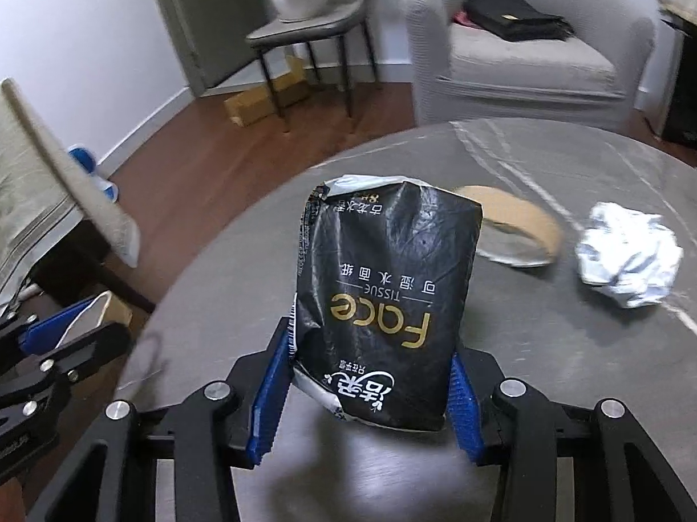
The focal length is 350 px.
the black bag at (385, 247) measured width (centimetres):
5.1
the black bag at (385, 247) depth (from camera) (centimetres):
10.2
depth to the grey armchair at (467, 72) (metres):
0.805
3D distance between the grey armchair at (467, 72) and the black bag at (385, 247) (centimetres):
85.6
